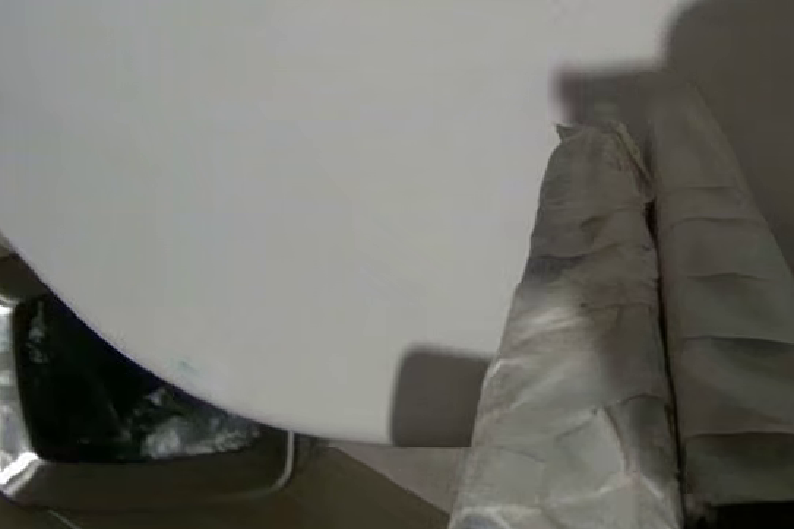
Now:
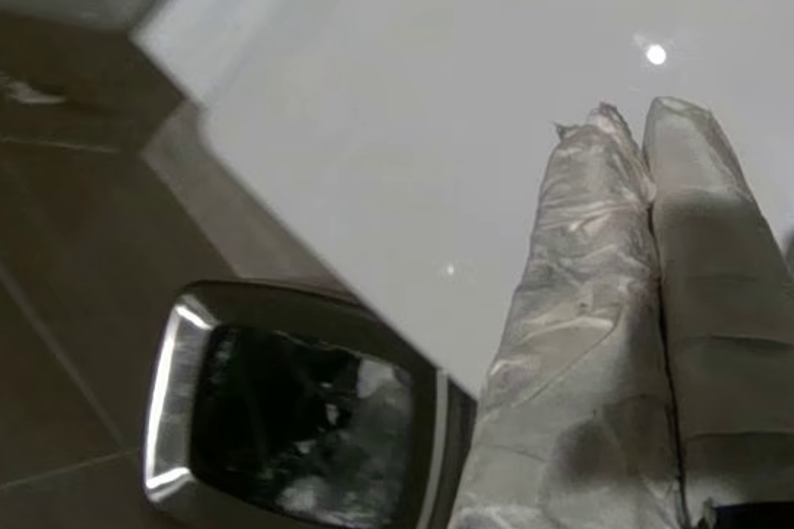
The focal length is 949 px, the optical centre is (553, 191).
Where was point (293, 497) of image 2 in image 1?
[156, 444]
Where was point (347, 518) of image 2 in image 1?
[216, 443]
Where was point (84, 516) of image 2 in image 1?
out of view
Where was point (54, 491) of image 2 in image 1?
out of view
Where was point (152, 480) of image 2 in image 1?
[2, 476]
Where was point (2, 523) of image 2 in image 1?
out of view
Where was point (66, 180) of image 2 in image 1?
out of view
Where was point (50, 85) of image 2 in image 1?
out of view
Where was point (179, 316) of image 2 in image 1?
out of view
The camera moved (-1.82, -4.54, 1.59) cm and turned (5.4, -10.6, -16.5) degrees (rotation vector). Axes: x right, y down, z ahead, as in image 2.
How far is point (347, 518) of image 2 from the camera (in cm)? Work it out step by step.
Match in image 1: (216, 443)
Lens distortion: small
Without the rotation = (216, 443) rotated by (-5.4, 10.6, 16.5) degrees = (328, 444)
Shift in y = 444 - 518 = -74 px
Pixels from centre = 444 - 191 = 253 px
Depth = (focal length · move down - pixels from centre · move ahead) / shift = (949 · (-4.54) - 253 · 1.59) / (-74) = (-4308.46 - 402.27) / (-74) = -4710.73 / (-74) = 63.7 cm
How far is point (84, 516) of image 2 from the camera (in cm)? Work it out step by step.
Match in image 1: out of view, so can't triangulate
Estimated depth ≈ 61.9 cm
